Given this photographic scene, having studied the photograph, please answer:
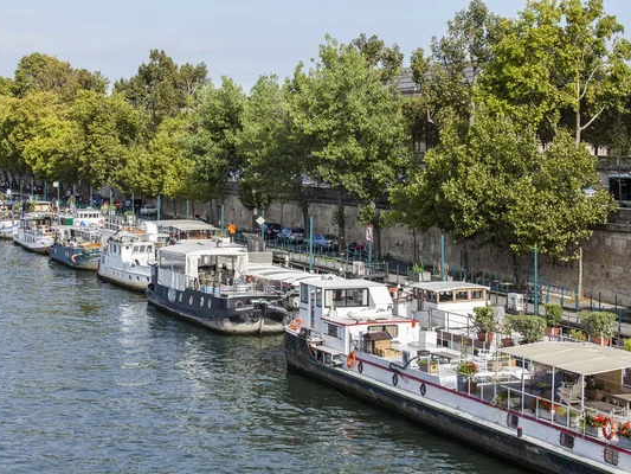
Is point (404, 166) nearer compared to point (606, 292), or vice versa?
point (606, 292)

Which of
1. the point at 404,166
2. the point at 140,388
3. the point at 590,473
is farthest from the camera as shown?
the point at 404,166

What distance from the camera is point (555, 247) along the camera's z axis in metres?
54.3

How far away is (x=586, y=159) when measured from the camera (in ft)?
183

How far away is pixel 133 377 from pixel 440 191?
2484cm

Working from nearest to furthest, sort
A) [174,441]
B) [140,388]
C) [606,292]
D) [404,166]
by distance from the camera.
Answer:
[174,441] → [140,388] → [606,292] → [404,166]

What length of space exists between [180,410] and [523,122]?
111 ft

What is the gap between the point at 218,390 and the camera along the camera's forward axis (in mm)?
41859

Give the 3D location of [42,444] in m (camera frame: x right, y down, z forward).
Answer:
(-10.04, 7.63, 34.79)

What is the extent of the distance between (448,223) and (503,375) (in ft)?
82.7

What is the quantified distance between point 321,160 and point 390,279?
14.1 metres

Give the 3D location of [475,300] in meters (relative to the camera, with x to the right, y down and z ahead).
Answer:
(7.48, 2.96, 44.56)

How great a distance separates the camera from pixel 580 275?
186 feet

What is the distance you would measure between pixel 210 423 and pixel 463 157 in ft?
91.2

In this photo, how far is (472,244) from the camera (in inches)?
2594

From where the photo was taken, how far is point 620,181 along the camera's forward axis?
6243 centimetres

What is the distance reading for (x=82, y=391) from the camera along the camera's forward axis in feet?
137

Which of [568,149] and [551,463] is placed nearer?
[551,463]

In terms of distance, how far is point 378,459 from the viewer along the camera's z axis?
33.2m

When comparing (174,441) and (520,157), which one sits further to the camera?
(520,157)

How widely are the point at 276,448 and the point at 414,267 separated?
28.8m

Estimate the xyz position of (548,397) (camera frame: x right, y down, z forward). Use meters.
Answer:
(7.82, 5.38, 31.95)

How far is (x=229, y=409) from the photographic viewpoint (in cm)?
3915
